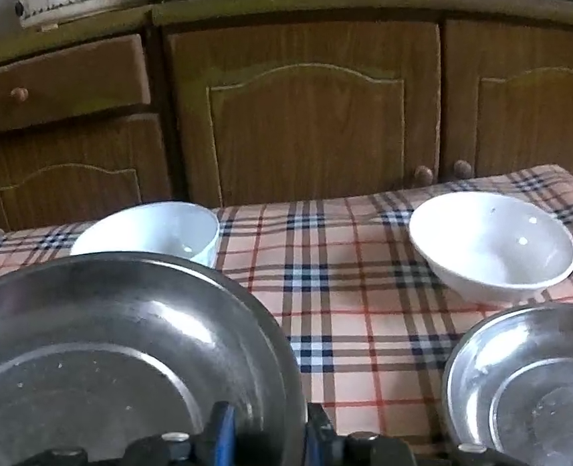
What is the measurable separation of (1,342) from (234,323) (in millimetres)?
109

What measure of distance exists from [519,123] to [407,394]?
1.627ft

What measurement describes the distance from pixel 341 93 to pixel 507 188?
0.825 ft

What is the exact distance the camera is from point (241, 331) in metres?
0.170

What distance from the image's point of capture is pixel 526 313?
343mm

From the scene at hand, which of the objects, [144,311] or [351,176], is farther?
[351,176]

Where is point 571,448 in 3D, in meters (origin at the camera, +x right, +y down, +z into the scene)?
(0.184, 0.130, 0.258)

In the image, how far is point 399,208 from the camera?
0.553 metres

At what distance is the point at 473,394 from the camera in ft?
0.976

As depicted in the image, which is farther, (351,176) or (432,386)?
(351,176)

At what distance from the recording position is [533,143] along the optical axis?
66.1 centimetres

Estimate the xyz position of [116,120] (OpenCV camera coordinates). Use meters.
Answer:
(-0.246, -0.170, 0.693)

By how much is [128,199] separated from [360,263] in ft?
1.441

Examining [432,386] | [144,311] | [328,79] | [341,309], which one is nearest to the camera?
[144,311]

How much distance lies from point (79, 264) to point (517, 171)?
2.149ft

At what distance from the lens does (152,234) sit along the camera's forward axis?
45.3cm

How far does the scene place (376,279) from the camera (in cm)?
44.2

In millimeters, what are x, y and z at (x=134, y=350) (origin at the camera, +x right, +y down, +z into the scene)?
(-61, 46, 190)

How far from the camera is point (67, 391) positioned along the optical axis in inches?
6.95

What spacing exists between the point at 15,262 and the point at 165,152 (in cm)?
29.0

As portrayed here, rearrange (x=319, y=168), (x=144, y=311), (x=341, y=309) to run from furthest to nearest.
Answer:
(x=319, y=168) → (x=341, y=309) → (x=144, y=311)

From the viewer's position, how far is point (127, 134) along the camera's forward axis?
0.704 m

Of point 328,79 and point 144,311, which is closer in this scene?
point 144,311
